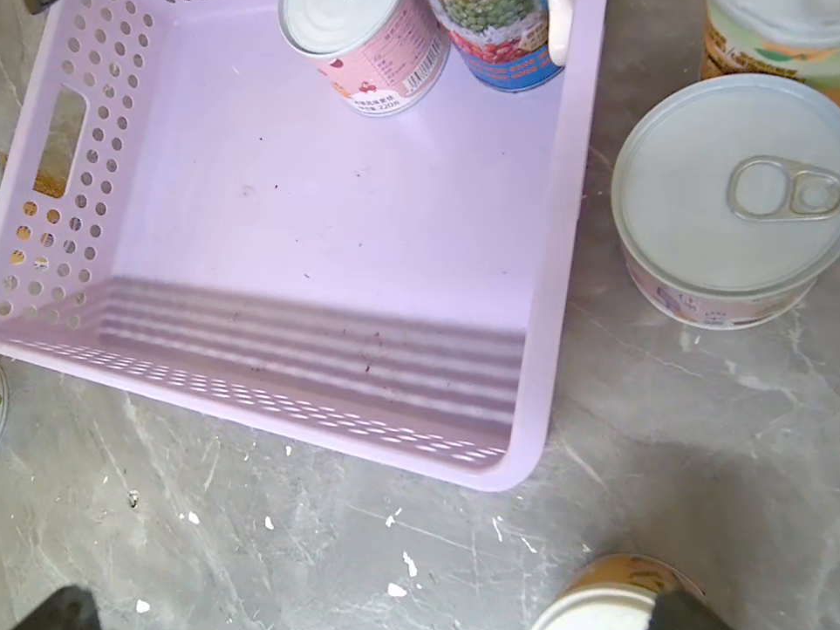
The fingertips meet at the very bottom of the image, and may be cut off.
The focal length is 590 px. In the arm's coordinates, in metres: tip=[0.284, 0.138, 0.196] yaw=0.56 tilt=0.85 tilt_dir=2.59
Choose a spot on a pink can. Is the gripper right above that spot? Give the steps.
Pink can: pixel (358, 22)
Spot straight below the gripper: (557, 522)
Gap right in the picture ≈ -0.067 m
Gap up in the picture ≈ 0.218 m
Picture right, in the arm's axes = (cos(yaw), sin(yaw)) = (cos(0.56), sin(0.56)) = (0.847, 0.531)
Picture up, in the arm's axes = (-sin(yaw), cos(yaw)) = (-0.531, 0.847)
Move = gap right × picture right + gap up × picture up = -0.067 × (0.847, 0.531) + 0.218 × (-0.531, 0.847) = (-0.173, 0.149) m
New position = tip + move = (0.284, 0.138) + (-0.173, 0.149) = (0.111, 0.287) m
Distance to move = √((-0.173)² + 0.149²) = 0.228 m
Lined up (within 0.02 m)? 0.228 ≥ 0.02, so no
